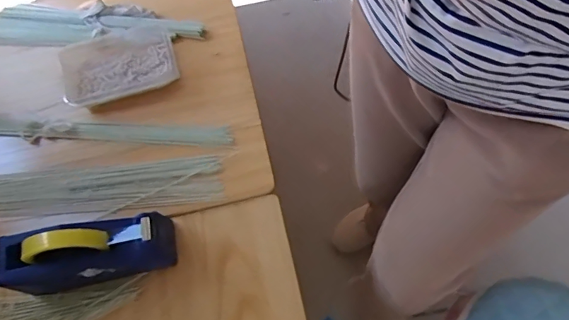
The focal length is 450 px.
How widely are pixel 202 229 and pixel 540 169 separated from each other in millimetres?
474

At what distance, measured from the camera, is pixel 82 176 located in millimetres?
731

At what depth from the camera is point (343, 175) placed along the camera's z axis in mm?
1245

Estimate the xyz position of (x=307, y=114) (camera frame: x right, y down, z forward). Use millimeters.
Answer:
(66, -129, 1269)

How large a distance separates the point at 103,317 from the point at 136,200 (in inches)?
6.73

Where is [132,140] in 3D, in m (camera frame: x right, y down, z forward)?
(-0.244, -0.031, 0.755)

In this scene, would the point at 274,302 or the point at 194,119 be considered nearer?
the point at 274,302

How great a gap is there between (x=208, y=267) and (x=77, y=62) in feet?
1.350

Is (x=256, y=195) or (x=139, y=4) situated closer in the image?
(x=256, y=195)

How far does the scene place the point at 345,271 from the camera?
3.780 feet

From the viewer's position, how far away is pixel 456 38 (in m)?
0.350

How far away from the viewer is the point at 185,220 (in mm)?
706

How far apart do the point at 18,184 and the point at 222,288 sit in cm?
36.1

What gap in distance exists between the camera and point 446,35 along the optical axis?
35.5 cm

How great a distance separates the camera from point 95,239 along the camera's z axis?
0.608 m

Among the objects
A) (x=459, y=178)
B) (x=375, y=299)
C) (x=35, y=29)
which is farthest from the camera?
(x=375, y=299)

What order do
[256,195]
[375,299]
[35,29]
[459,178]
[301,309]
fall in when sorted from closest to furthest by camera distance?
[459,178] → [301,309] → [256,195] → [35,29] → [375,299]

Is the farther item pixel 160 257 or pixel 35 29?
pixel 35 29

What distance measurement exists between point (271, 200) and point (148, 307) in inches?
9.06

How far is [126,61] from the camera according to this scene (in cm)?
78.9

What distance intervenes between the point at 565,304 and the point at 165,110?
0.719 meters

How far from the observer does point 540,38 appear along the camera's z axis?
0.894 feet

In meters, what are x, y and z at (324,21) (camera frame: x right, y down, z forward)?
(0.126, -0.433, 1.401)
